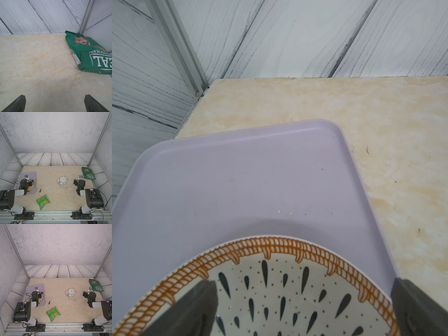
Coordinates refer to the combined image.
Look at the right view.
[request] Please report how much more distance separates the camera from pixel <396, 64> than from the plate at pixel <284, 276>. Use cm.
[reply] About 18.0 centimetres
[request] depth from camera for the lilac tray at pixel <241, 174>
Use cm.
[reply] About 22.9 centimetres
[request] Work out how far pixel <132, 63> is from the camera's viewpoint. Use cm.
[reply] About 32.2 centimetres
